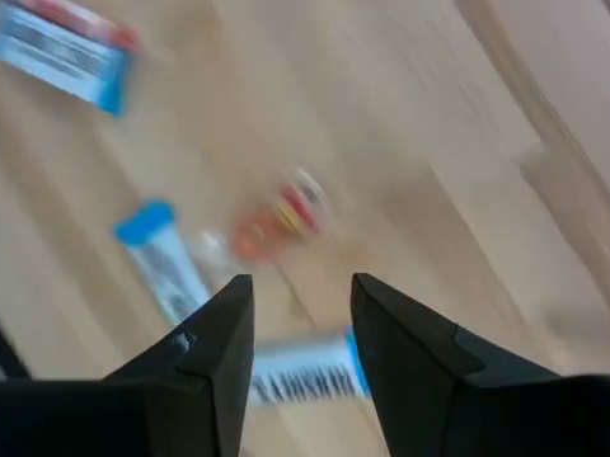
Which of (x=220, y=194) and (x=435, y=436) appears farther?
(x=220, y=194)

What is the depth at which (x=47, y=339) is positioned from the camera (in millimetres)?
250

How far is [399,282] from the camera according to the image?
20.6cm

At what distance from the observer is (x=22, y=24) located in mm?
208

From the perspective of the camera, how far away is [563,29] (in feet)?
0.577

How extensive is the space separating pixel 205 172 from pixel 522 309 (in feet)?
0.546

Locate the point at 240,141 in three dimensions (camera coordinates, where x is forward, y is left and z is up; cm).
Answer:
(20.7, 3.3, 4.4)

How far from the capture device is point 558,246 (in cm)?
19.1

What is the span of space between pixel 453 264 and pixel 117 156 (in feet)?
0.598

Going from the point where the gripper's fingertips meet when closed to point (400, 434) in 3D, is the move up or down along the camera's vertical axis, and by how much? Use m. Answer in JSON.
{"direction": "down", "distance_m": 0.022}

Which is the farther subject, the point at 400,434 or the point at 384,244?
the point at 384,244

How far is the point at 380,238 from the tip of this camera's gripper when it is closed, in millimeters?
100

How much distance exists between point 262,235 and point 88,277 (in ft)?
0.372

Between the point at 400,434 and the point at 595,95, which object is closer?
the point at 400,434

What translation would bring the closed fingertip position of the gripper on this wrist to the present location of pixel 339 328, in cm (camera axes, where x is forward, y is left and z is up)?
(10.5, -1.6, -3.3)

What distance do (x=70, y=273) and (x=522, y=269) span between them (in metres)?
0.243

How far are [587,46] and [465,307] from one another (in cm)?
12.1

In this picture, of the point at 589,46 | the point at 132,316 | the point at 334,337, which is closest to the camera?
the point at 589,46

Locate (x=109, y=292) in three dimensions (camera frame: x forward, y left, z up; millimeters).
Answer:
(236, 115, -38)

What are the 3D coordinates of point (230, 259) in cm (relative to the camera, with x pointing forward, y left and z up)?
(21.9, 4.0, -1.6)

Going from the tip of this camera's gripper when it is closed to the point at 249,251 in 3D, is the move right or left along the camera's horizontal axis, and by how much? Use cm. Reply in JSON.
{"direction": "left", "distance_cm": 3.1}

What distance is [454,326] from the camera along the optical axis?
7.9 cm

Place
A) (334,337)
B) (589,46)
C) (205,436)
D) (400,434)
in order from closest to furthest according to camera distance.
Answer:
(205,436) < (400,434) < (589,46) < (334,337)

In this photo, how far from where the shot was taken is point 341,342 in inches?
8.32

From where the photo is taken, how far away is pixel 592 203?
18.5cm

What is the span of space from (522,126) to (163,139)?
0.171 metres

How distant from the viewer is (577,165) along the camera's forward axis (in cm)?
18.4
